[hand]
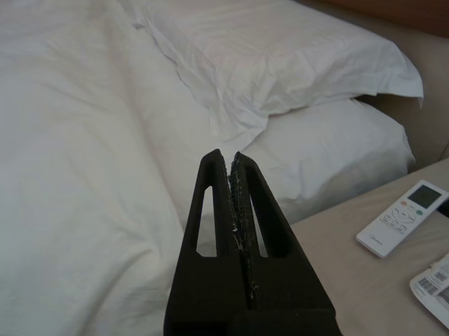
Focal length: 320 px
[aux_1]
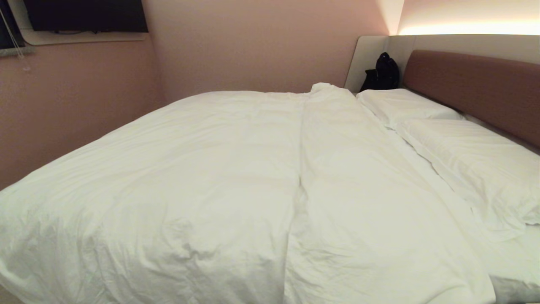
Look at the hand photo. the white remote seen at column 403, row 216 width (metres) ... 0.053
